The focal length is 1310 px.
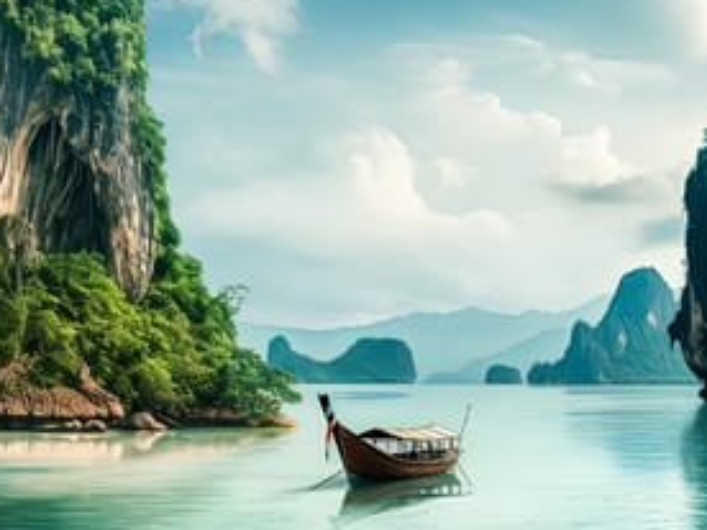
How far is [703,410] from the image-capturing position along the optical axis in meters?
74.3

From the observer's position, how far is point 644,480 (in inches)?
1152

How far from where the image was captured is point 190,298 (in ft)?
200

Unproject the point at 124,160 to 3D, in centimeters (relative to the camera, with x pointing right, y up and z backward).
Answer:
(-968, 445, -5640)

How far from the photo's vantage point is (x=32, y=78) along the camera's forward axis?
49630 millimetres

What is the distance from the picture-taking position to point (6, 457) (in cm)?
3439

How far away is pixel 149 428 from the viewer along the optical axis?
162 ft

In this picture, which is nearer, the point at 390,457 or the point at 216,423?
the point at 390,457

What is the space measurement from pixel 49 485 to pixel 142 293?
1202 inches

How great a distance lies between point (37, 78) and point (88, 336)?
985cm

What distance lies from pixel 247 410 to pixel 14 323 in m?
13.8

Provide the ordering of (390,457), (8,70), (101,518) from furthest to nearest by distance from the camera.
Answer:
(8,70), (390,457), (101,518)

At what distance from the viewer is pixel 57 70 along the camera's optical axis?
5001 cm

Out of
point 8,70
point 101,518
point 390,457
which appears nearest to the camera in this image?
point 101,518

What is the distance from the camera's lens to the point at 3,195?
162 feet

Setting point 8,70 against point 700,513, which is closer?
point 700,513

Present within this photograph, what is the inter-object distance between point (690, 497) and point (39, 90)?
3285 centimetres

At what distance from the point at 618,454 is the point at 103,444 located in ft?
51.5

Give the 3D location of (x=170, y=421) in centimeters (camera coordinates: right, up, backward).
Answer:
(-732, -627, -5327)

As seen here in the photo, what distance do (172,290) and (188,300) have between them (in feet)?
2.76

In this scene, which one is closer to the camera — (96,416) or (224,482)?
(224,482)

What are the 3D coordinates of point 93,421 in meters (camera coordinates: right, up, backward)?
(-9.36, -5.65, -48.14)

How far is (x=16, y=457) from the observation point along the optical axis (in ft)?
113
